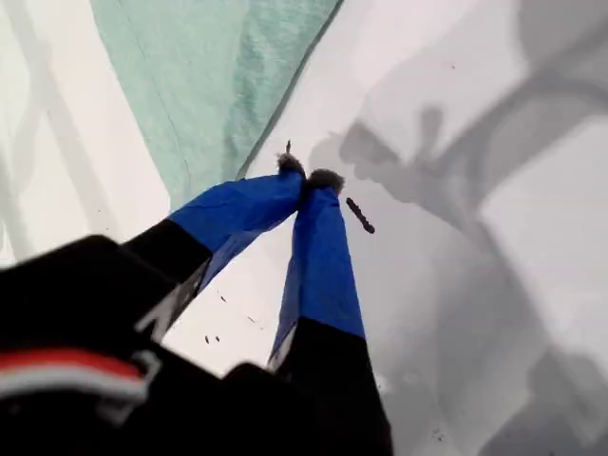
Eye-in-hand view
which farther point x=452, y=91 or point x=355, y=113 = point x=355, y=113
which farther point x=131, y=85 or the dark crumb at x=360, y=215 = point x=131, y=85
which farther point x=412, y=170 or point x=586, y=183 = point x=412, y=170
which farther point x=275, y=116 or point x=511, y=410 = point x=275, y=116
